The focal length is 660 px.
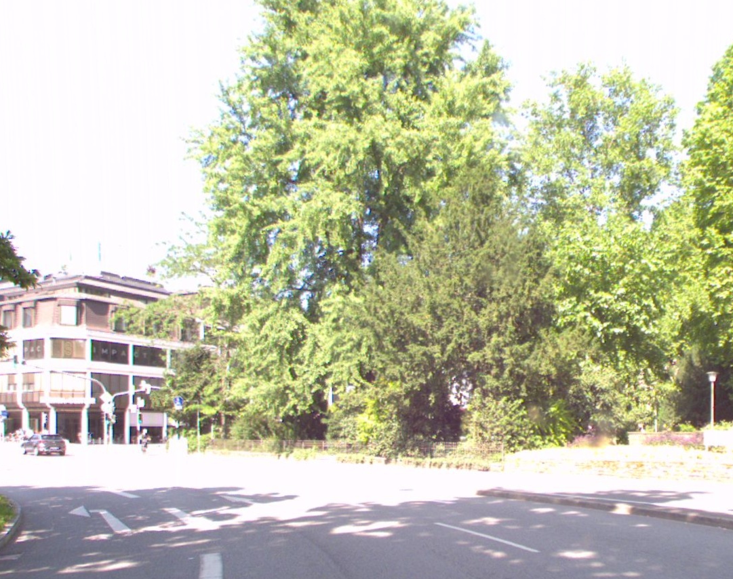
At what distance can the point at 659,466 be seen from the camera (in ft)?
53.3

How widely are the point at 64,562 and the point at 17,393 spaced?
71.2 meters

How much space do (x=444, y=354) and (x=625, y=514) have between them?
1266cm

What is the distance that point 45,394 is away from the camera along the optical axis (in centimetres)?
6910

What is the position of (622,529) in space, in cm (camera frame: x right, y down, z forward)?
(375, 339, 876)

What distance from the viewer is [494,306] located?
74.3ft

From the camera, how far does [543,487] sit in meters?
15.2

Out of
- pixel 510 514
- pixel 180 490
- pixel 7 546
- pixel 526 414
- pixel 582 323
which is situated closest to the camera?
pixel 7 546

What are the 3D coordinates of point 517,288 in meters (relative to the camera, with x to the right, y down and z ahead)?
(5.11, -0.06, 21.97)

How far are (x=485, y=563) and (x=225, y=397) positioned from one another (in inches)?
1545

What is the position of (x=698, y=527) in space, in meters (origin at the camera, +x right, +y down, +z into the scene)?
(4.91, 3.39, 8.69)

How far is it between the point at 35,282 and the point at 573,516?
389 inches

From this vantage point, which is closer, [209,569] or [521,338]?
[209,569]

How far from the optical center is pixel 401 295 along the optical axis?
81.7 ft

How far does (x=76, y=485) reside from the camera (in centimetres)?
2102

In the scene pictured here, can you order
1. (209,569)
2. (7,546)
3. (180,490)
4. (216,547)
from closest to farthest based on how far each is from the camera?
(209,569) → (216,547) → (7,546) → (180,490)

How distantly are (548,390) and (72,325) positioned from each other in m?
58.9

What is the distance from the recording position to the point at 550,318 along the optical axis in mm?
23820

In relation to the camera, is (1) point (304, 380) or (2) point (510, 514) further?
(1) point (304, 380)

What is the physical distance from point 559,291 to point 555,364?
24.1ft

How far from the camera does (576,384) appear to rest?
25001 millimetres

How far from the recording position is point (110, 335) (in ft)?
238

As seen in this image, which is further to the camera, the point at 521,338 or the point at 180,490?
the point at 521,338
